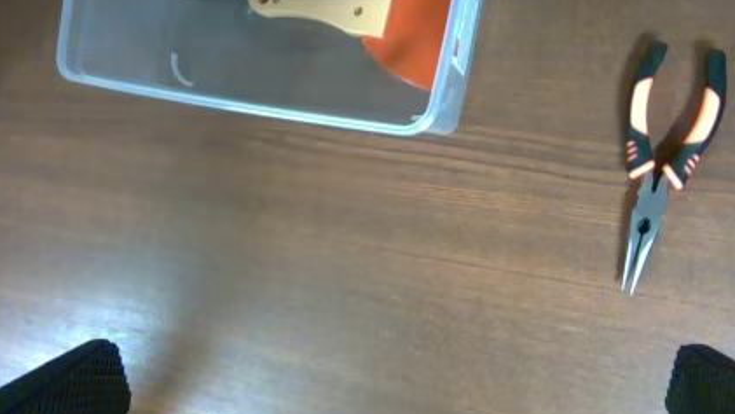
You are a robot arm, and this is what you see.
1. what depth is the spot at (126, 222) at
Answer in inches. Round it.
22 in
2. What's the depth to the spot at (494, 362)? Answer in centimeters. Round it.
41 cm
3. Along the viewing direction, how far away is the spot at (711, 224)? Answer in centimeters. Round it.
36 cm
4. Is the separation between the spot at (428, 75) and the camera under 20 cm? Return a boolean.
false
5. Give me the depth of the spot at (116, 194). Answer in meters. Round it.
0.55 m
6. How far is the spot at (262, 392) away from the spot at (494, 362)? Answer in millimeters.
199 mm
